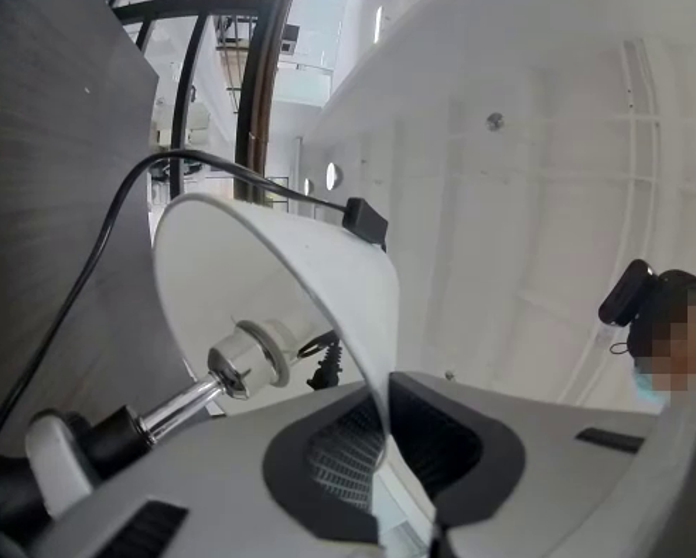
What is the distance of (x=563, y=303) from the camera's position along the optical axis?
166.2 cm

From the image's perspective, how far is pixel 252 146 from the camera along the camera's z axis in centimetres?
52.6

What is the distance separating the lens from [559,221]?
1.598 meters

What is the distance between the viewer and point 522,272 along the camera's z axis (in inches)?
82.85

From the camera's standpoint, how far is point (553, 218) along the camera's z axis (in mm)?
1650
